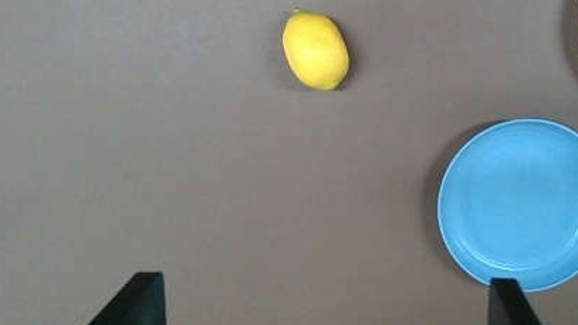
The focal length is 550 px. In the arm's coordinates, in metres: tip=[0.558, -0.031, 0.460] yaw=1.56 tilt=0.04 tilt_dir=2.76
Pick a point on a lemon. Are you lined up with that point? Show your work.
Lemon: at (311, 37)
Where the gripper would land: (348, 130)
Error right in the picture ≈ -0.034 m
Error up in the picture ≈ 0.103 m
Picture right, in the arm's axes = (cos(yaw), sin(yaw)) = (cos(1.56), sin(1.56)) = (0.011, 1.000)
Picture up, in the arm's axes = (-sin(yaw), cos(yaw)) = (-1.000, 0.011)
Move = error right × picture right + error up × picture up = -0.034 × (0.011, 1.000) + 0.103 × (-1.000, 0.011) = (-0.103, -0.033) m
New position = tip + move = (0.558, -0.031) + (-0.103, -0.033) = (0.455, -0.064) m
Length of the move = √((-0.103)² + (-0.033)²) = 0.108 m
Lined up (within 0.02 m)? 0.108 ≥ 0.02, so no
